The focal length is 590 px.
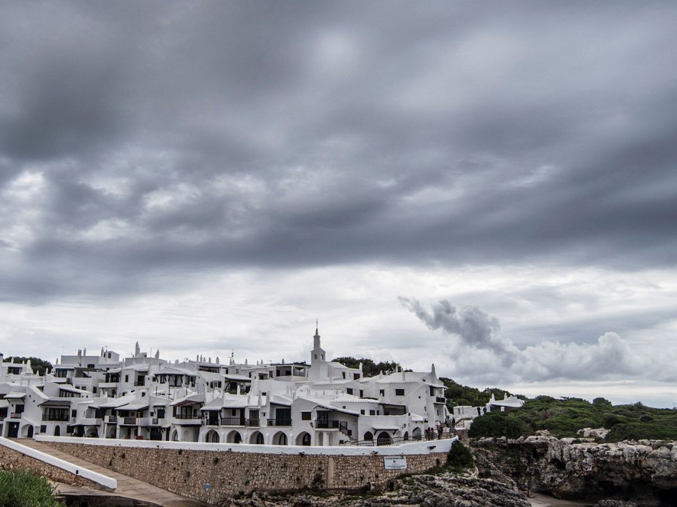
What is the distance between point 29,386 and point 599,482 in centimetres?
6643

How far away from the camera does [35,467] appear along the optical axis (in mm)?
54280

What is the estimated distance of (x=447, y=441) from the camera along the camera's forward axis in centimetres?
6018

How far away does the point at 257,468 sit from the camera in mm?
52213

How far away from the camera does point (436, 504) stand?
1943 inches

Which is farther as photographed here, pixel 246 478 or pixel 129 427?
pixel 129 427

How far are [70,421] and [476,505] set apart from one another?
50.0 metres

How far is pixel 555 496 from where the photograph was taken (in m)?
64.6

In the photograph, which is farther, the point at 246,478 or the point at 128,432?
the point at 128,432

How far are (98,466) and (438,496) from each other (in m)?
34.3

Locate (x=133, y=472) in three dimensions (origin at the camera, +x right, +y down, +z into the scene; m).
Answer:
(-20.67, 22.20, 57.14)

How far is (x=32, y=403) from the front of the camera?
69299 millimetres

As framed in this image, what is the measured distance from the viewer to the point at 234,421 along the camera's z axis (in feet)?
203

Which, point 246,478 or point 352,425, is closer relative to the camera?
point 246,478

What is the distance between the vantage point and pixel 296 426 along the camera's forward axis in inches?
2334

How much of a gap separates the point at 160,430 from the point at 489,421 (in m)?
39.0

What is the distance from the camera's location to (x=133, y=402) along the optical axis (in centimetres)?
6972

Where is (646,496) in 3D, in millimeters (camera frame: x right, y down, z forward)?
(29154, 23441, 60524)

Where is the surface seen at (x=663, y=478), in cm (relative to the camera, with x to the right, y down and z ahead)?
(2897, 2045, 5710)

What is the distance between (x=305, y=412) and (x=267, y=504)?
11745mm

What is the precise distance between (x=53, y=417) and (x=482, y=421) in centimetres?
5290
